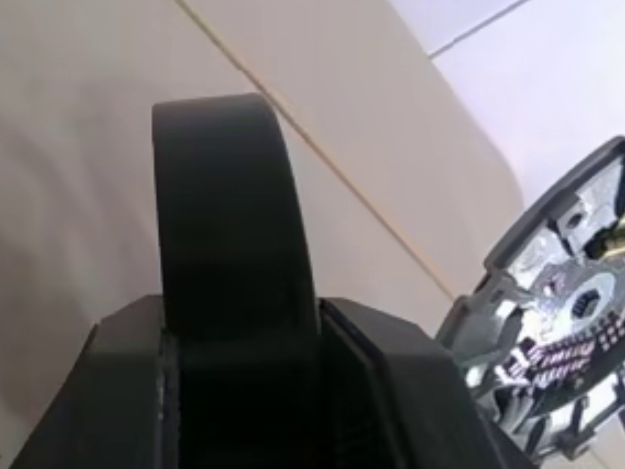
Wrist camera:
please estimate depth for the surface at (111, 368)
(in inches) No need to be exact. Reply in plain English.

It's roughly 3 in from the lens.

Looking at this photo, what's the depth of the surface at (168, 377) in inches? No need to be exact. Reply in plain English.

The camera is 3 in from the surface at (168, 377).

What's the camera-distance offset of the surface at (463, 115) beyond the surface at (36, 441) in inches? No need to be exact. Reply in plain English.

Depth difference is 25 in.

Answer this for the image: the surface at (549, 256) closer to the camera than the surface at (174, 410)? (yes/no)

No.

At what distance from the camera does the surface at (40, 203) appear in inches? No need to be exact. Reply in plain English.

The depth is 6 in.

